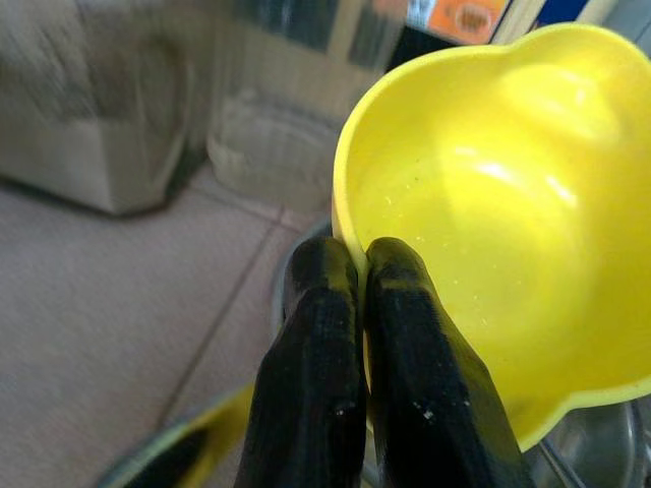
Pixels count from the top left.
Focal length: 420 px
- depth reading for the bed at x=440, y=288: Not visible
